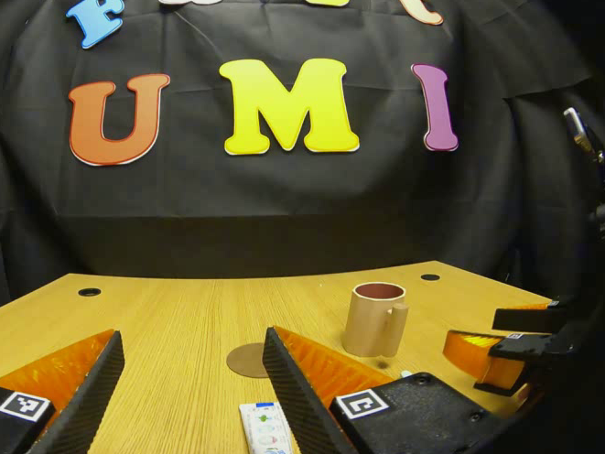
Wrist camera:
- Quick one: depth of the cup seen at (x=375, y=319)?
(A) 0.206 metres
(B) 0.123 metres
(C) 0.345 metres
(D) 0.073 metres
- C
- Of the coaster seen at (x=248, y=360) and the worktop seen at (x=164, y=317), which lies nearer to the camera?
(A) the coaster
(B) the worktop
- A
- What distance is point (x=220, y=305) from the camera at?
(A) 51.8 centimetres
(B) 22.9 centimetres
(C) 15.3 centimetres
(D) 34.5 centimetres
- A
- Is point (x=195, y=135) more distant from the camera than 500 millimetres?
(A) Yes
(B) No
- A
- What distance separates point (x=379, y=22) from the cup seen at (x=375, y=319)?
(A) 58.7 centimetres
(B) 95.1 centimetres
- B
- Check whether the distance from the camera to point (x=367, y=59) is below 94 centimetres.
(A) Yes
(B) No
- A
